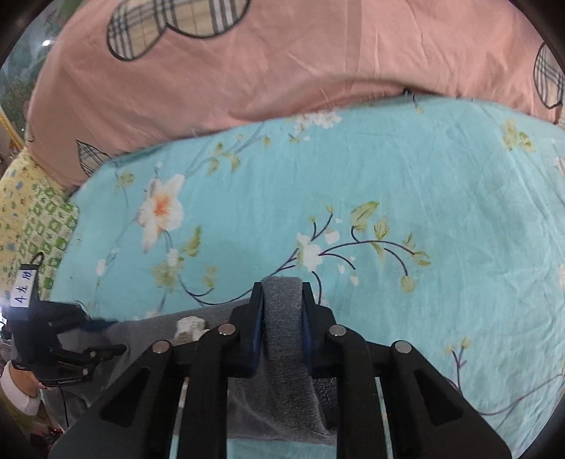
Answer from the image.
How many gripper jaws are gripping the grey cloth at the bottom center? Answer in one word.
Two
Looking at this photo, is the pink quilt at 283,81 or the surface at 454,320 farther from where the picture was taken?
pink quilt at 283,81
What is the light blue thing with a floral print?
It is a large piece of fabric spread out flat, like a bedsheet or tablecloth.
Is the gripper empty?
No, the gripper is holding a piece of grey cloth.
